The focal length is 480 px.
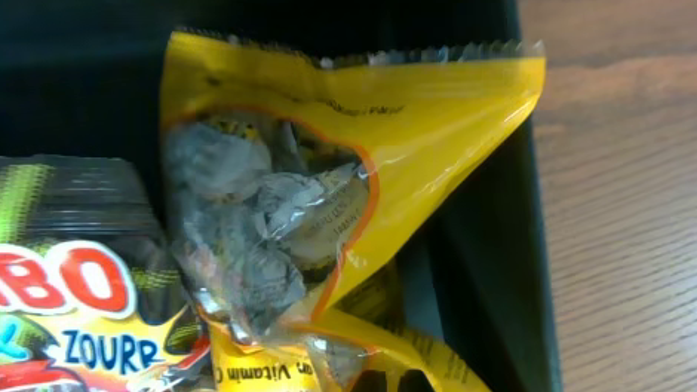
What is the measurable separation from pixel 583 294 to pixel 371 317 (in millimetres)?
115

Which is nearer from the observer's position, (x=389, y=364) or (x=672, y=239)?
(x=389, y=364)

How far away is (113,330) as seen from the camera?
0.127 meters

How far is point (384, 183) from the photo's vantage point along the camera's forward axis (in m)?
0.094

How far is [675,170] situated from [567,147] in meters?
0.053

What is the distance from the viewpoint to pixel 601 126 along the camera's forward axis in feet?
0.596

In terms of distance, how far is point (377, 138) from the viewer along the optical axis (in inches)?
3.72

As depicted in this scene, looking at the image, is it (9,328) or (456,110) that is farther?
(9,328)

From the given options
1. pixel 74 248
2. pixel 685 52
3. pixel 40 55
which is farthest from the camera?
pixel 685 52

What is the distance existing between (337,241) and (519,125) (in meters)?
0.042

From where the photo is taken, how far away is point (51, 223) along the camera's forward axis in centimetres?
11.8

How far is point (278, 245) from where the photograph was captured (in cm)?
10.2

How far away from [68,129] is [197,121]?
60 millimetres

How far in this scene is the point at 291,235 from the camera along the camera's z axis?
0.330 feet

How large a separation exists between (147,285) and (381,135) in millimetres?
71

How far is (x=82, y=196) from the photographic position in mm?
119

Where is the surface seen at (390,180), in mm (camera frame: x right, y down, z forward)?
(8, -3, 94)

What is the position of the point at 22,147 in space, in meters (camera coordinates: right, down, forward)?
(-0.094, -0.014, 0.149)

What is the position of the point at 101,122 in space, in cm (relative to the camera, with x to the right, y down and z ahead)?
(-7.3, -2.2, 15.1)

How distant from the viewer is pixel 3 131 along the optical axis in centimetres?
14.8

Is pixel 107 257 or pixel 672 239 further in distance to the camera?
pixel 672 239

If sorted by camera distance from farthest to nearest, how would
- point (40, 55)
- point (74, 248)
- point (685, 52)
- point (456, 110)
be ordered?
point (685, 52)
point (40, 55)
point (74, 248)
point (456, 110)

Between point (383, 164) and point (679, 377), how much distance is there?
200 millimetres
